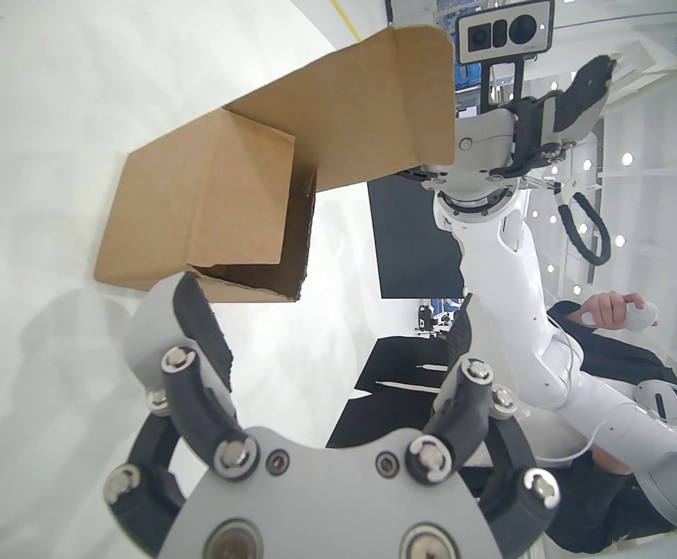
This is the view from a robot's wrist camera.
> depth of the point at <521, 459>
Around 2.6 inches
> depth of the point at <393, 157>
Around 6.0 inches
> depth of the point at <342, 20>
Around 93.6 inches
> depth of the point at <317, 268>
Around 14.5 inches
> depth of the point at <454, 184>
Around 8.0 inches
